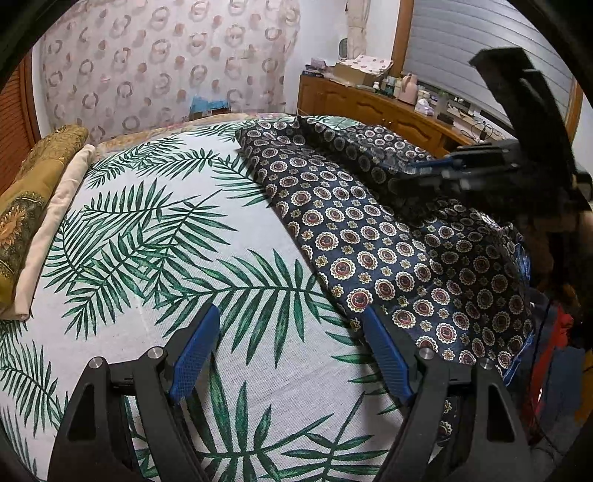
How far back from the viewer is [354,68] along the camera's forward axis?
1299 mm

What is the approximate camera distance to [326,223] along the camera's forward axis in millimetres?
170

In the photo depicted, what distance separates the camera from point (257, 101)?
5.719 ft

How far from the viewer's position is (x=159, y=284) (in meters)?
0.14

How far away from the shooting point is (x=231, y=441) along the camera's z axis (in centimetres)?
8.1

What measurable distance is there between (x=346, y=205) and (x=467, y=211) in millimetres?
124

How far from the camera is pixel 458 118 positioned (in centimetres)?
104.0

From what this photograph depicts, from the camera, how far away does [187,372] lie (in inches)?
2.84

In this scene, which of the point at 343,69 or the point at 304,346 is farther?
the point at 343,69

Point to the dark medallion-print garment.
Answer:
[370,251]

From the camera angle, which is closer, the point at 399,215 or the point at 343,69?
the point at 399,215

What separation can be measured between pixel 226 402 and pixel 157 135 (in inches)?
51.43

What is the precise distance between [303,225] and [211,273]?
7.6 centimetres

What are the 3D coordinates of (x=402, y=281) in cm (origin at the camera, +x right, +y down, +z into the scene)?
(7.5, 2.2, 14.1)

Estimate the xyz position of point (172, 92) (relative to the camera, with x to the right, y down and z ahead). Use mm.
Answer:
(-957, -1266, 1352)

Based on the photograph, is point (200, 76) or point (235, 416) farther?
point (200, 76)

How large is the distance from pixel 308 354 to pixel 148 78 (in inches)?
81.49

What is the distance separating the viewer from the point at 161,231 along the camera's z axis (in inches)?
6.56

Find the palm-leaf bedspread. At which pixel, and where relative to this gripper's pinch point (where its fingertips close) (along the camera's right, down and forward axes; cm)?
[166, 241], offset (-9.6, -4.1, 3.0)
